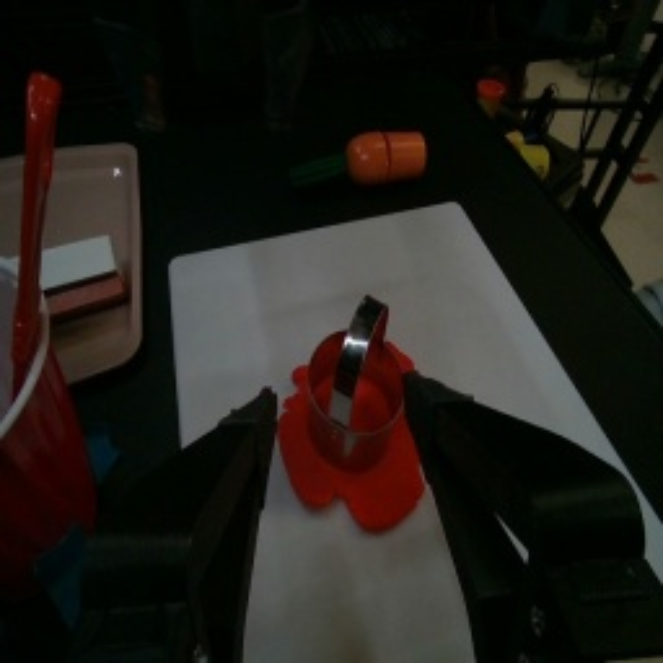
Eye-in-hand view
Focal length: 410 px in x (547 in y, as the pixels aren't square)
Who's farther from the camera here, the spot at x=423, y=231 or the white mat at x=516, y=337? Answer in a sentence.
From the camera's viewpoint, the farther of the spot at x=423, y=231 and the white mat at x=516, y=337 is the spot at x=423, y=231.

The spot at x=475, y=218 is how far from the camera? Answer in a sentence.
In camera coordinates, the spot at x=475, y=218 has a depth of 38.1 cm.

